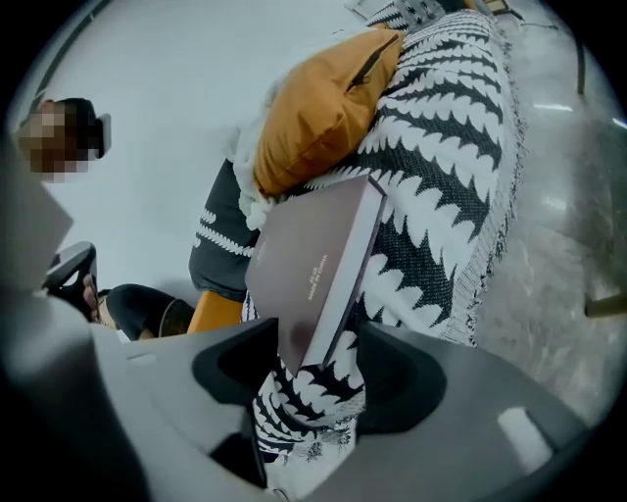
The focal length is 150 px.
Need to know the nearer one: point [201, 269] or point [218, 148].
Answer: Point [218, 148].
Under 80cm from the camera, point [201, 225]? Yes or no?
Answer: Yes.
Distance between point [201, 269] and point [185, 208] please
(Unit: centimetres)
Answer: 25.8cm.
Estimate depth: point [195, 225]. (Unit: centimetres)
Answer: 51.0cm.
Depth reading at point [185, 208]? (Unit: centimetres)
Answer: 47.4cm.
From where this photo was taken, how far away is point [183, 235]? (Unit: centimetres)
Answer: 50.3cm.
How far would I have to move to get from point [201, 225] to point [195, 225] in a straight line? (Unit: centimetres)
Answer: 5.3cm.
